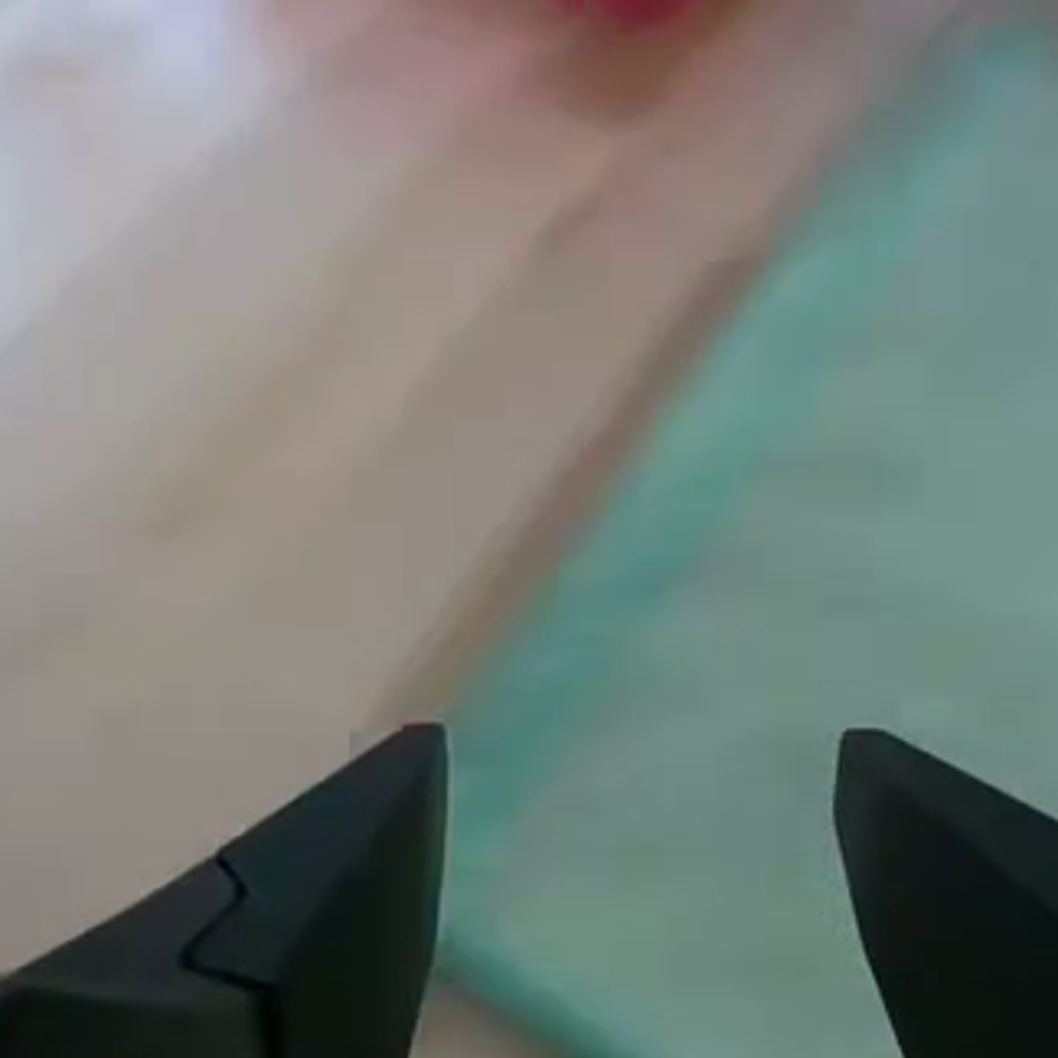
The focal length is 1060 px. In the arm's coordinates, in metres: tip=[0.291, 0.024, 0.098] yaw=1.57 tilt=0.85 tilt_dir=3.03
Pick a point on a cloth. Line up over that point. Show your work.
Cloth: pixel (1049, 491)
Where the gripper would land: (554, 959)
Offset right in the picture ~ 0.126 m
Offset up in the picture ~ 0.114 m
Picture right, in the arm's axes = (cos(yaw), sin(yaw)) = (cos(1.57), sin(1.57)) = (0.001, 1.000)
Picture up, in the arm's axes = (-sin(yaw), cos(yaw)) = (-1.000, 0.001)
Move = offset right * picture right + offset up * picture up = 0.126 * (0.001, 1.000) + 0.114 * (-1.000, 0.001) = (-0.114, 0.126) m
Target = tip + move = (0.291, 0.024) + (-0.114, 0.126) = (0.177, 0.150) m
Length of the move = sqrt((-0.114)**2 + 0.126**2) = 0.170 m
Already lined up (within 0.02 m)? 0.170 >= 0.02, so no
